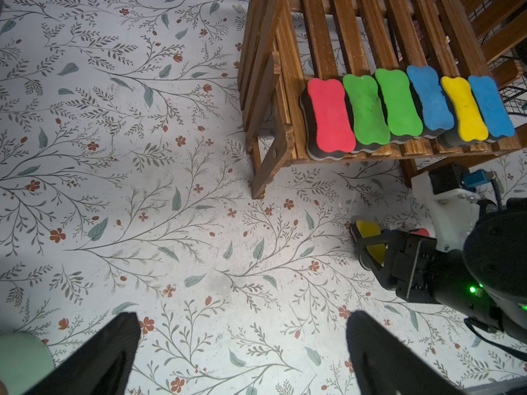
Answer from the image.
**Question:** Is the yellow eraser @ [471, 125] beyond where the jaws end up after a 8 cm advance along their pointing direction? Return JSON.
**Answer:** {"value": true}

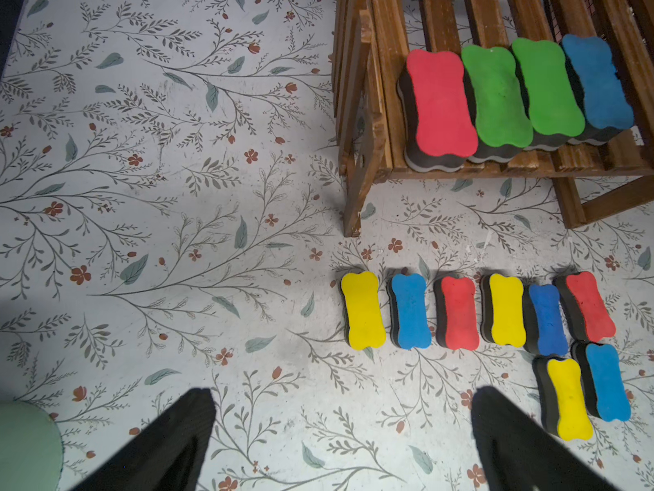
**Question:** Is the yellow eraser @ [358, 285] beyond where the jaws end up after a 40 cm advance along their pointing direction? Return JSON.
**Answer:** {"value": false}

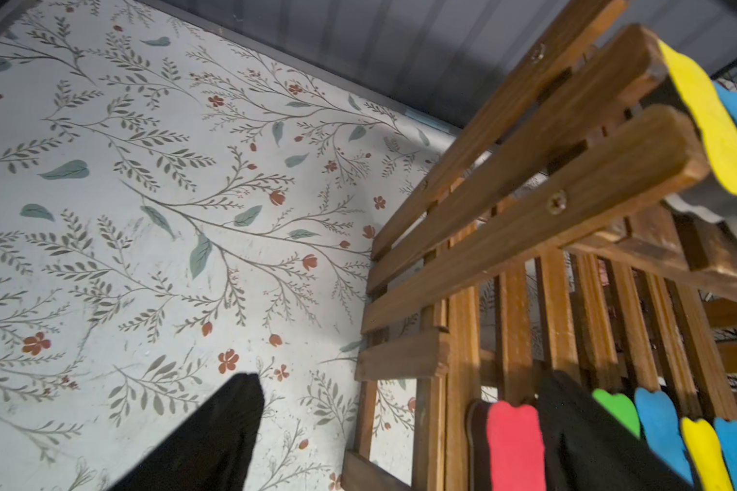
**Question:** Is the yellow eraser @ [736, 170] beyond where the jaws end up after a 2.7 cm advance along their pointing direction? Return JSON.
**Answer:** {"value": true}

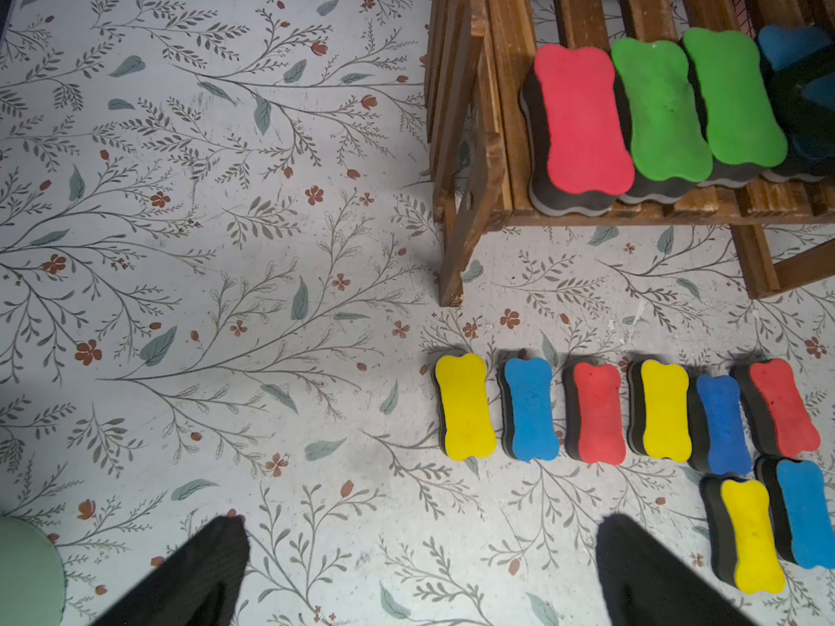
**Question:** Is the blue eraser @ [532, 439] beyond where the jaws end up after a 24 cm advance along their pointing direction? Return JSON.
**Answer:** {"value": false}

